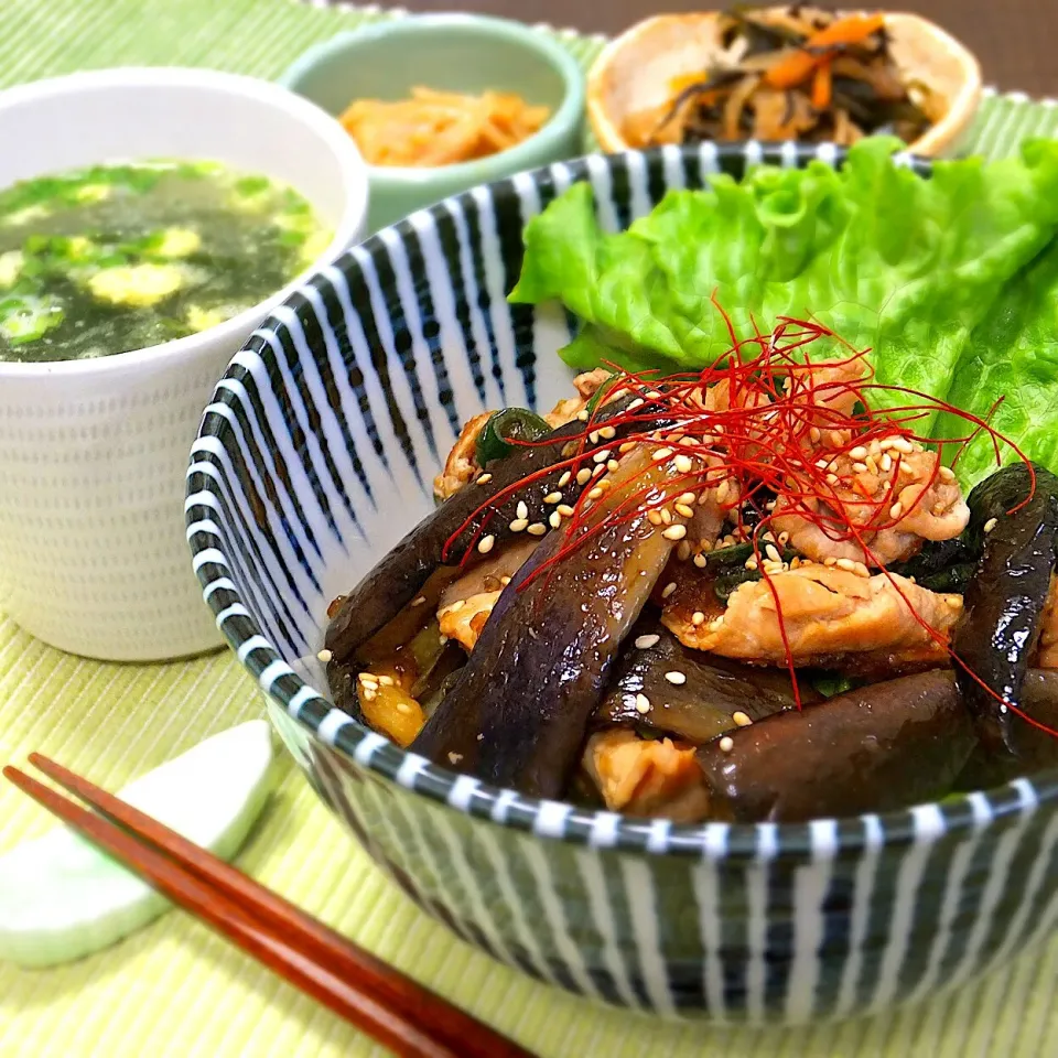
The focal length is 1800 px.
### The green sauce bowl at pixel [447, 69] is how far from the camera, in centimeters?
48.0 cm

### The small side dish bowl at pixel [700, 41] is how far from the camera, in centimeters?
46.9 cm

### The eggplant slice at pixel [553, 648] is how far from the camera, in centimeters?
29.5 cm

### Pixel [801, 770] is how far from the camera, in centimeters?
28.1 cm

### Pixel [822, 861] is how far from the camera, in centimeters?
25.7 cm

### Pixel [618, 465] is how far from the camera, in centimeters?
31.3 cm

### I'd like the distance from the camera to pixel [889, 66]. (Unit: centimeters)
44.7 cm

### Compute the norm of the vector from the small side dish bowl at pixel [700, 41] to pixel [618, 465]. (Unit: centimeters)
19.7 cm

